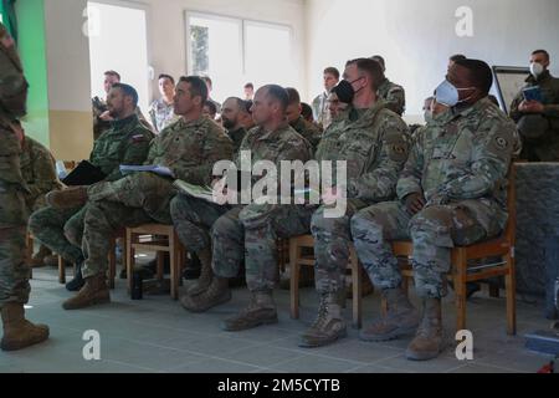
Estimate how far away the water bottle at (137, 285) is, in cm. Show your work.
Edge pixels: (137, 270), (137, 299)
Physical size ≈ 17.3 cm
Apparent size = 299 - 270 = 29 px
Focal length ≈ 740 px
Distance = focal length · physical size / apparent size = 740 · 17.3 / 29 = 441.4 cm
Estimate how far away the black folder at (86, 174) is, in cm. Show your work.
Edge pixels: (62, 178), (104, 178)
Physical size ≈ 25.5 cm
Apparent size = 104 - 62 = 42 px
Distance = focal length · physical size / apparent size = 740 · 25.5 / 42 = 449.3 cm
